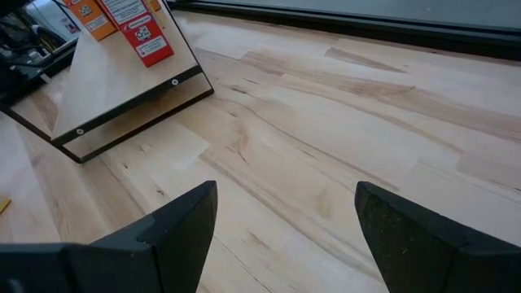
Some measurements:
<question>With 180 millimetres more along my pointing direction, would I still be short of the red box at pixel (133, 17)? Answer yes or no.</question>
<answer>Yes</answer>
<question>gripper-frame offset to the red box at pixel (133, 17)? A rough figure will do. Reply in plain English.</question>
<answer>The TCP reaches the red box at pixel (133, 17) after a tool-frame translation of 0.18 metres to the left, 0.09 metres up and 0.27 metres forward.</answer>
